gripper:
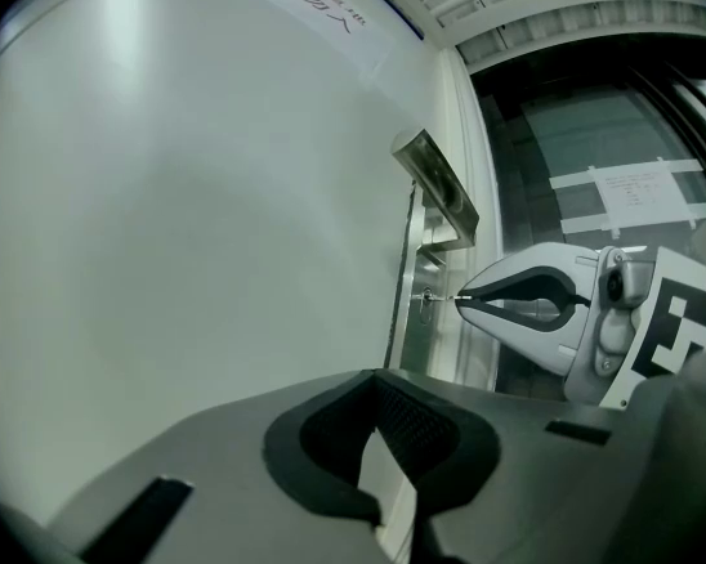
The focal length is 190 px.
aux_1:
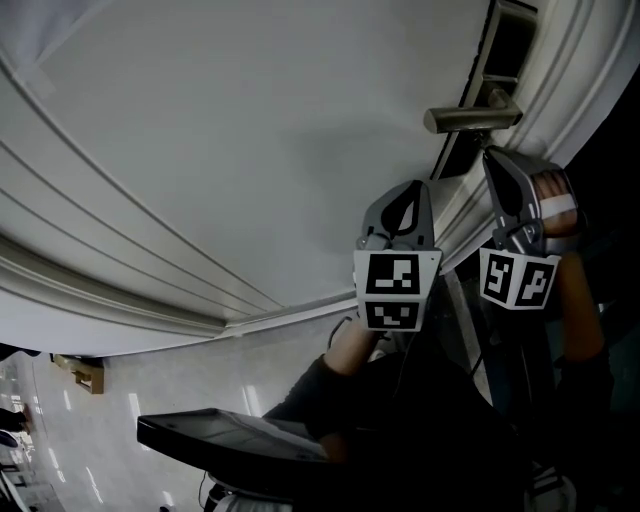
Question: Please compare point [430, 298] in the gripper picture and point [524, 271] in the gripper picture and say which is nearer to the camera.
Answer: point [524, 271] in the gripper picture

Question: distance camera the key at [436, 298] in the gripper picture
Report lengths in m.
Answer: 0.206 metres

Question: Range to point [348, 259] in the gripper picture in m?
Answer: 0.147 metres

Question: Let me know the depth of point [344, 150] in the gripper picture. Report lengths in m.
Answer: 0.145 metres

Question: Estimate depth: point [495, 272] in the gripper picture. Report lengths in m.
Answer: 0.138 metres

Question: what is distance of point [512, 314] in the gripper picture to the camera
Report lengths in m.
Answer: 0.120 metres

